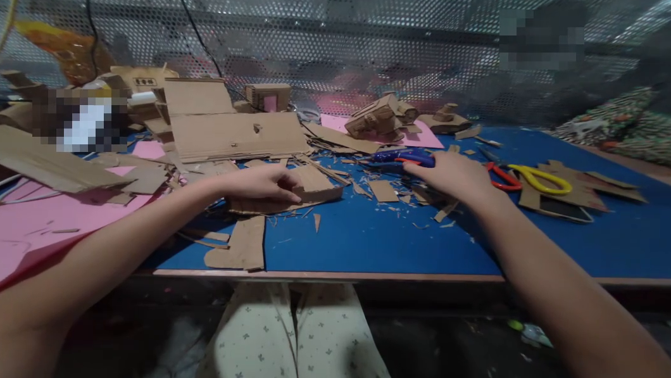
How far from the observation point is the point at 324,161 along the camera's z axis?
42.7 centimetres

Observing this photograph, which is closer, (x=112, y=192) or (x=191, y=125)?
(x=112, y=192)

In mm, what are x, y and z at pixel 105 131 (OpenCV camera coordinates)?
(-505, -169, 345)

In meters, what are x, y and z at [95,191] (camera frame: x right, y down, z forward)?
(-0.346, 0.007, 0.229)

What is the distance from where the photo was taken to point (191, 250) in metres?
0.211

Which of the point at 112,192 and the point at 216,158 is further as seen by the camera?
the point at 216,158

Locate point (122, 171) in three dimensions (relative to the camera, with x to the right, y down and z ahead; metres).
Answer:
(-0.340, -0.036, 0.260)

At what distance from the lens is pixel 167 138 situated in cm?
34.7

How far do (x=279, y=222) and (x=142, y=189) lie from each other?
8.47 inches

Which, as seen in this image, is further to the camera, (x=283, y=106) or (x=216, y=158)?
(x=283, y=106)

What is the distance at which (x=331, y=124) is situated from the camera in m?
0.579

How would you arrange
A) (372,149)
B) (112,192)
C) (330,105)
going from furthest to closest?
(330,105) > (372,149) > (112,192)

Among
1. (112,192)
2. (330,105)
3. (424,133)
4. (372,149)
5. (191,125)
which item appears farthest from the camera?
(330,105)

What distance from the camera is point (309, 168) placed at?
37.2 centimetres

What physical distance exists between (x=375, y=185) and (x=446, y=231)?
0.134 metres

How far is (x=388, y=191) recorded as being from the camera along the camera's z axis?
0.373 m

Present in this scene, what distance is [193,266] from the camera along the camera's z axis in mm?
202

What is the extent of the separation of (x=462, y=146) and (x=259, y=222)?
59.4 cm

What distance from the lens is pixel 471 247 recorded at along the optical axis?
317 mm

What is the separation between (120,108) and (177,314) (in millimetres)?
1025

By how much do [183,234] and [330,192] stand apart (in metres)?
0.210

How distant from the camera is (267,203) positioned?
0.286m

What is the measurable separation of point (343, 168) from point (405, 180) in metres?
0.120
